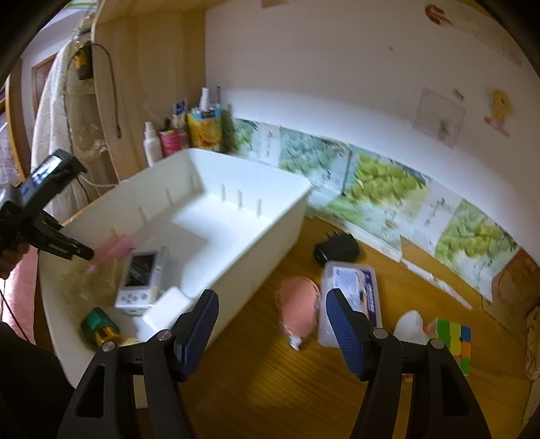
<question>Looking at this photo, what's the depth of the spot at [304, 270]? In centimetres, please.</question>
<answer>Maybe 26.1 cm.</answer>
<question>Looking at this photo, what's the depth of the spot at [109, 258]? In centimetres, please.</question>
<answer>Maybe 23.0 cm.</answer>
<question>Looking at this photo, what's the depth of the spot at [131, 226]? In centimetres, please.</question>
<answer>Maybe 28.6 cm.</answer>
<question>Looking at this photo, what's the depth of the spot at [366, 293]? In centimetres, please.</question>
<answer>Maybe 19.5 cm.</answer>
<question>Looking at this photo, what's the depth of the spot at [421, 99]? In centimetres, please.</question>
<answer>Maybe 19.6 cm.</answer>
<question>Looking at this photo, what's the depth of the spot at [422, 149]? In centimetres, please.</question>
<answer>Maybe 24.0 cm.</answer>
